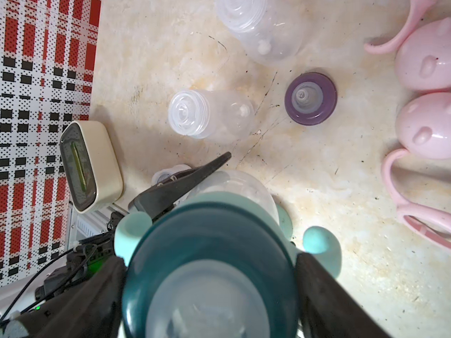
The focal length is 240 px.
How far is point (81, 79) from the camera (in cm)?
67.3
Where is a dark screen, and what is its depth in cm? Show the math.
Position in the image: (89, 167)
Endpoints: (66, 128), (88, 206)
Size in pixels = √((88 − 66)² + (206 − 128)²) = 81 px
True size ≈ 18.6 cm
Distance = focal length × true size ÷ size in pixels = 240 × 18.6 ÷ 81 = 55.1 cm
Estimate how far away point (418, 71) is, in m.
0.251
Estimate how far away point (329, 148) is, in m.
0.324
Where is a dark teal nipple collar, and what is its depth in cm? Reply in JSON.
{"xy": [211, 244], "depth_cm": 8.0}
